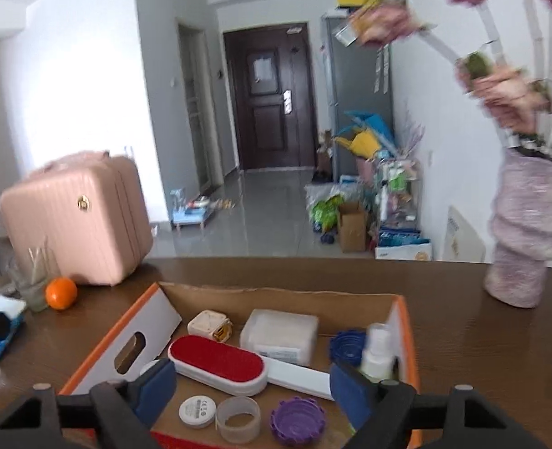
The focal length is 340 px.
(1) Estimate the distance that separates the spot at pixel [467, 212] and the spot at pixel [142, 206]. [m]
Solution: 1.16
(2) farther from camera: the spot at pixel [399, 232] than the spot at pixel [127, 19]? (yes/no)
Solution: No.
(3) What is the true 3D distance from the spot at pixel [78, 138] to the spot at pixel [127, 19]? [m]
Solution: 1.16
(4) Depth reading at the spot at pixel [78, 138]? [m]
Solution: 2.67
(5) Along the viewing direction, how far away is the spot at pixel [467, 212]? [m]
Solution: 1.19
(6) What is the depth value of the spot at pixel [423, 201]? [m]
Solution: 1.83
